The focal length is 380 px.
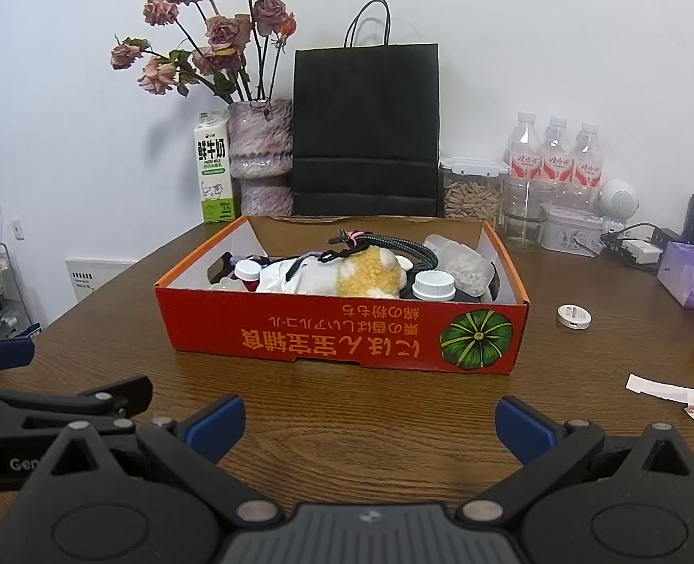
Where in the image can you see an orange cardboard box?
(340,332)

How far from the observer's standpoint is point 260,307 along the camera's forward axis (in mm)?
309

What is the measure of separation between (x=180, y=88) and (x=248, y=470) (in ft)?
2.123

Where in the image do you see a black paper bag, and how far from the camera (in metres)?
[365, 130], 0.608 metres

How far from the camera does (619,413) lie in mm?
246

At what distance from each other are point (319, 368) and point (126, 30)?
1.018m

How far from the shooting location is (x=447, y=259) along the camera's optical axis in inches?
15.58

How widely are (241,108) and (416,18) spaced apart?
0.364m

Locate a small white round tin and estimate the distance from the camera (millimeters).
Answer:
[573, 316], 369 millimeters

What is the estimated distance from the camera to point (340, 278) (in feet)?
1.169

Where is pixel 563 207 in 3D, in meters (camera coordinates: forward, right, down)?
(0.588, 0.374, -0.136)

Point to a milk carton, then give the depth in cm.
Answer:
[214, 173], 72.8 cm

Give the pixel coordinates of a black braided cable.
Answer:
(397, 243)

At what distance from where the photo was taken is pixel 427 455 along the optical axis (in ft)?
0.776

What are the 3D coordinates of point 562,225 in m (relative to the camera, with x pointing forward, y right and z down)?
(0.554, 0.349, -0.098)

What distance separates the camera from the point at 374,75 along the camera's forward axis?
1.855 ft

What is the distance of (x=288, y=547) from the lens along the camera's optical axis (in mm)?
45

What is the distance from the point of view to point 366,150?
61.9 centimetres

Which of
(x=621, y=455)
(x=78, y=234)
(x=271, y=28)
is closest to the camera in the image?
(x=621, y=455)

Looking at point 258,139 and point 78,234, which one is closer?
point 258,139

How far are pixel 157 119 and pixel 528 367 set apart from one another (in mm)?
950

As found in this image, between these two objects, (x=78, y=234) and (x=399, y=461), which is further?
(x=78, y=234)
